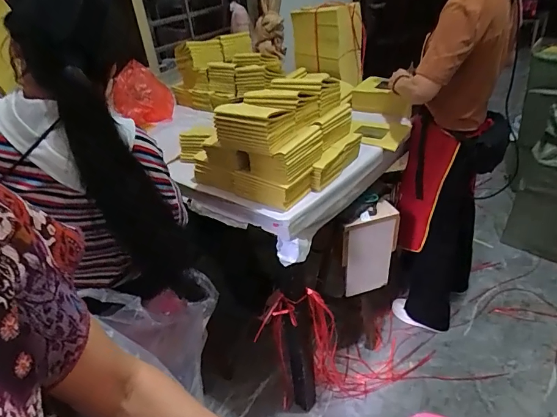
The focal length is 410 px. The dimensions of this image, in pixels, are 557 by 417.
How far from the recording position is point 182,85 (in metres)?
1.751

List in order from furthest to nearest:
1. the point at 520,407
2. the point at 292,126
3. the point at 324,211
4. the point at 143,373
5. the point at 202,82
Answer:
1. the point at 202,82
2. the point at 520,407
3. the point at 324,211
4. the point at 292,126
5. the point at 143,373

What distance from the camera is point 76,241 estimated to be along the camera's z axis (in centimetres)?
31.2

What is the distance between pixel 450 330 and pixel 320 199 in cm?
93.8

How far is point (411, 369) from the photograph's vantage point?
4.921 ft

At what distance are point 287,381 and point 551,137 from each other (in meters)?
1.404

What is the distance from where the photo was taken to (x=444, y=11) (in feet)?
3.332

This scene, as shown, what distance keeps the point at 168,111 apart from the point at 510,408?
167.4 cm

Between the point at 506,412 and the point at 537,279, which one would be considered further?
the point at 537,279

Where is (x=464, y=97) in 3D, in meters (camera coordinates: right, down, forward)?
(0.515, -0.307, 1.129)

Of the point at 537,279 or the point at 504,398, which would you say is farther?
the point at 537,279

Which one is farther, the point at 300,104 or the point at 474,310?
the point at 474,310

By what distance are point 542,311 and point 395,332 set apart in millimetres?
579

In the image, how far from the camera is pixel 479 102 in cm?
113.6

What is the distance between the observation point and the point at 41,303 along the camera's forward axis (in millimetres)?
264

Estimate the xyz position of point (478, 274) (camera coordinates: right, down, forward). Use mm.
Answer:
(902, 296, 1841)

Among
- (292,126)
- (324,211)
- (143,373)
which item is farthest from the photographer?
(324,211)

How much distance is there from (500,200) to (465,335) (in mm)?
969

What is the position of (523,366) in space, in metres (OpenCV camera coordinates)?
(0.860, 0.553, 1.430)

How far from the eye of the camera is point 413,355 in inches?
60.05

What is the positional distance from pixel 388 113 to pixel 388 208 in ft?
1.183

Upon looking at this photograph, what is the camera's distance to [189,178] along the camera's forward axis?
3.865ft

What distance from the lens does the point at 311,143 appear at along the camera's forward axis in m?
1.014
